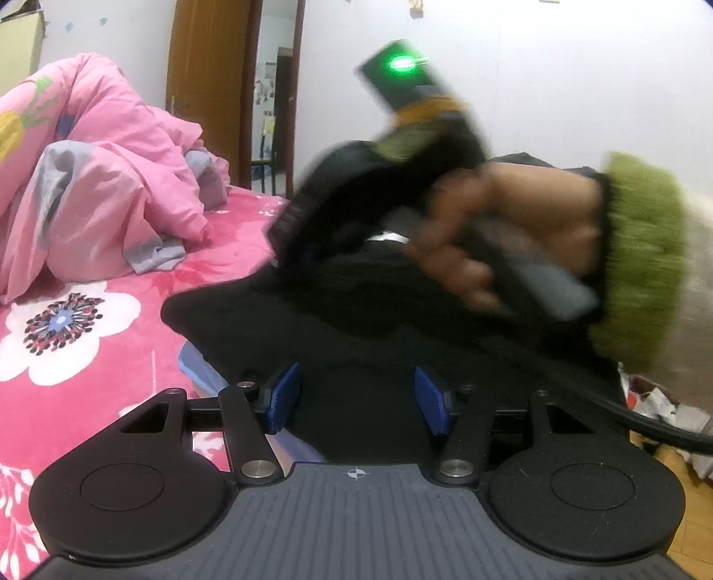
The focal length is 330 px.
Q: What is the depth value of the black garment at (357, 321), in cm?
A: Somewhere near 19.2 cm.
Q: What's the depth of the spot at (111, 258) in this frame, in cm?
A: Looks like 39.8 cm.
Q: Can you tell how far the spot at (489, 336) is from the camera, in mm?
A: It's about 183 mm away.
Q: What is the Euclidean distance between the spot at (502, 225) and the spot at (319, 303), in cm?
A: Estimated: 11.7 cm.
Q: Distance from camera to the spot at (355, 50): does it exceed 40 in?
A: Yes
